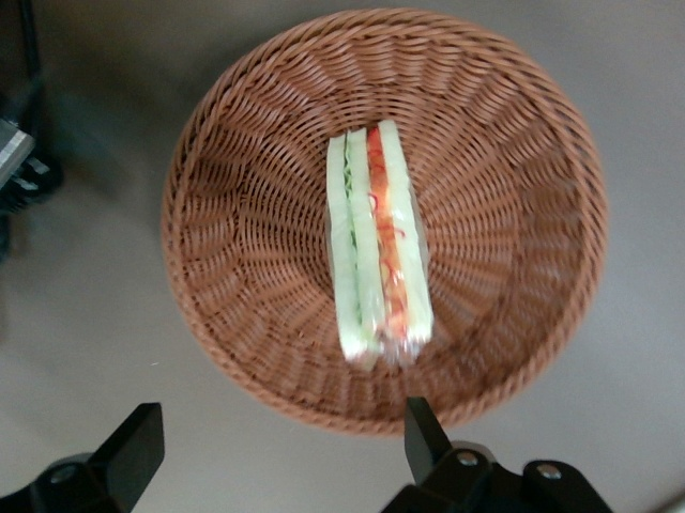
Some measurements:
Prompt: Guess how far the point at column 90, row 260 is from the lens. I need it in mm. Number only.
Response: 347

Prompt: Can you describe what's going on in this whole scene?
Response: A round brown woven basket sits on a pale grey surface, with a wrapped sandwich with green and red fillings lying inside it. Black gripper jaws reach in from the bottom edge, and part of a dark device with a cable shows at the left.

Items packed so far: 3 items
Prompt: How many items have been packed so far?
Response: So far, 3 items have been packed.

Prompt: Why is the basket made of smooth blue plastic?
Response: It isn't; the basket has a brown woven, wicker-like look.

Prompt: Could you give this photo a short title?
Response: Wrapped Sandwich in a Woven Basket

